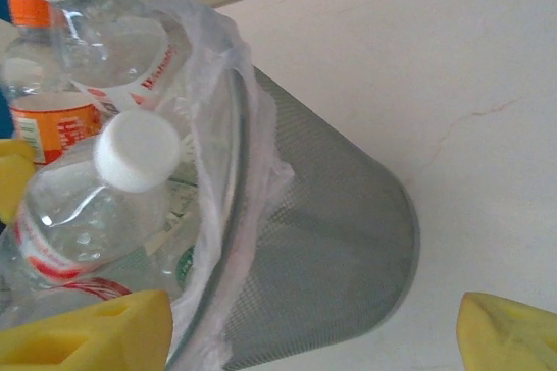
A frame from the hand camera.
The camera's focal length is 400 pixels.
- how far is the orange-capped bottle away from the gripper tips
Answer in cm. Use a full sentence.
- The Euclidean distance from the gripper fingertips to the orange-capped bottle is 25.5 cm.
